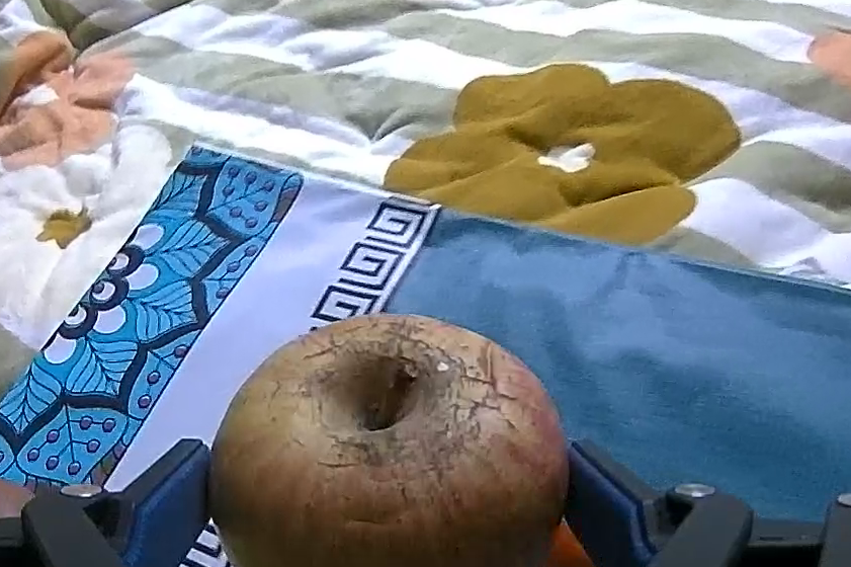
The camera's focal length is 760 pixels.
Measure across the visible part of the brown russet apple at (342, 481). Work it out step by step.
Actual span ≈ 6.0 cm
Opposite edges: (208, 481), (567, 481)
Span in the image = 567 - 208 = 359 px
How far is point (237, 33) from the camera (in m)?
0.85
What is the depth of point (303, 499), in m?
0.11
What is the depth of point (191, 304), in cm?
29.9
